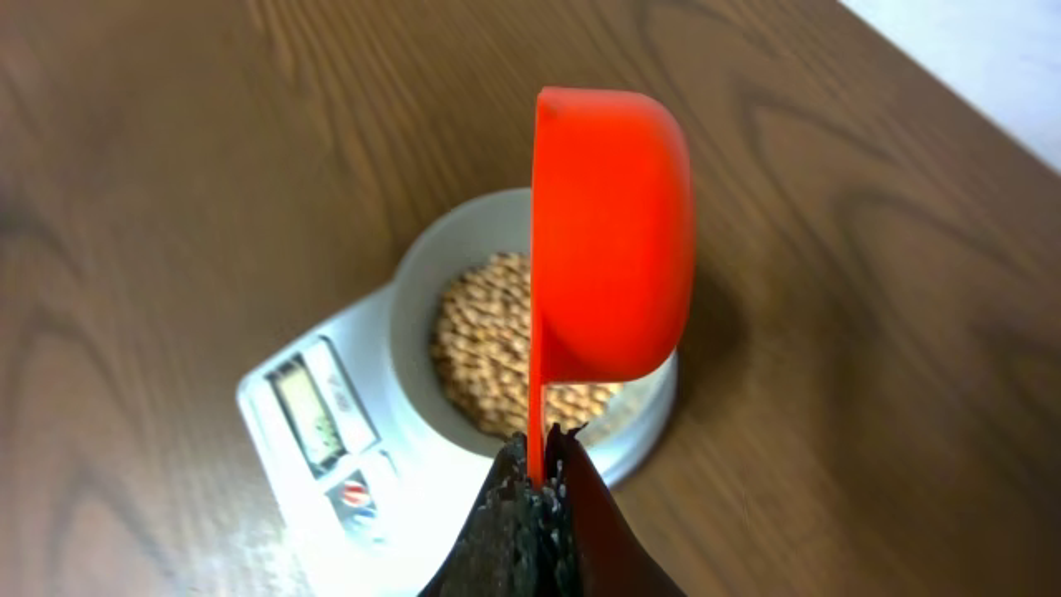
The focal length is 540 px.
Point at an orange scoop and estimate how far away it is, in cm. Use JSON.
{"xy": [614, 247], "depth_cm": 8.9}
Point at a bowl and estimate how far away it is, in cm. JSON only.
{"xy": [484, 229], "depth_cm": 25.3}
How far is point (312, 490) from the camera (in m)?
0.273
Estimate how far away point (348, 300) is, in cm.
32.6
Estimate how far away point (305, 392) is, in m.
0.289
